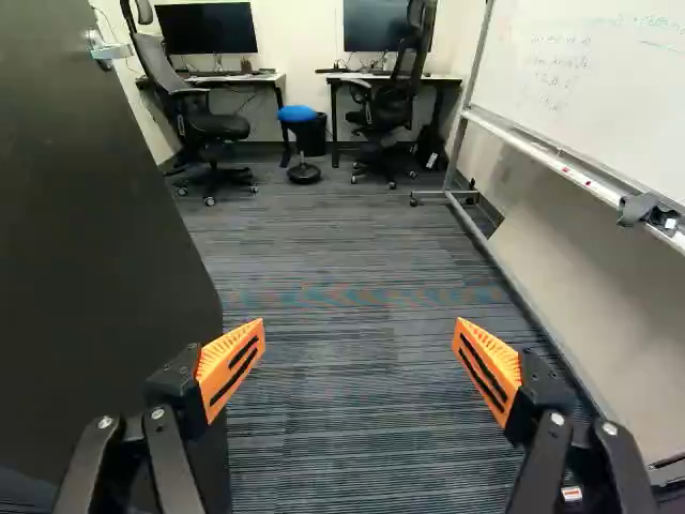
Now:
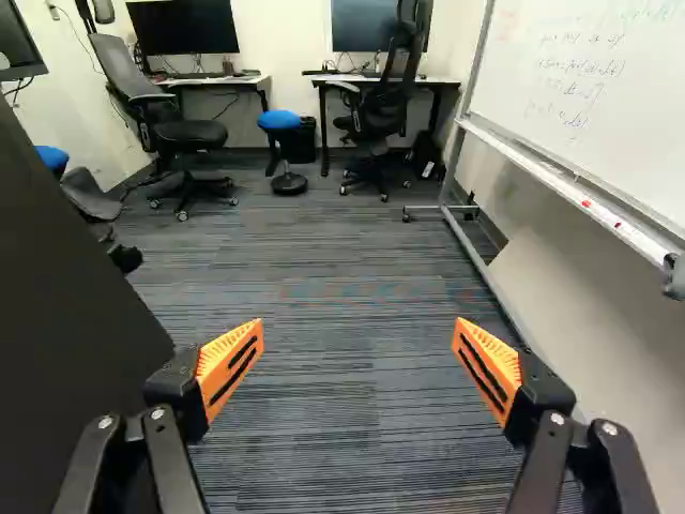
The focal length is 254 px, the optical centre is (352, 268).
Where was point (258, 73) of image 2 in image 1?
[274, 71]
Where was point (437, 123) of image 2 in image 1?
[439, 118]
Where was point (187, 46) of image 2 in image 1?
[210, 46]
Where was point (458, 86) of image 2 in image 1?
[460, 82]
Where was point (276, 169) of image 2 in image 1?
[290, 162]
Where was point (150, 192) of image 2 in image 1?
[178, 180]
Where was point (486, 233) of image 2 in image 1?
[485, 214]
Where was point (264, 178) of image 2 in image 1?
[280, 169]
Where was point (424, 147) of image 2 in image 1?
[428, 140]
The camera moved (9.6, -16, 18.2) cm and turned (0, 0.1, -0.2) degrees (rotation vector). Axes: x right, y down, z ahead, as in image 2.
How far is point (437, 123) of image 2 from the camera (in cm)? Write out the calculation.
Match in image 1: (439, 118)
Lens distortion: small
Without the rotation = (439, 118) rotated by (0, -0.1, 0.2) degrees = (439, 118)
Shift in y = 118 - 123 = -5 px, too small to triangulate
Estimated depth ≈ 259.5 cm
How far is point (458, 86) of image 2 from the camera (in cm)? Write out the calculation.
Match in image 1: (460, 82)
Lens distortion: small
Without the rotation = (460, 82) rotated by (0, -0.1, 0.2) degrees = (460, 83)
Shift in y = 83 - 86 = -3 px, too small to triangulate
Estimated depth ≈ 211.7 cm
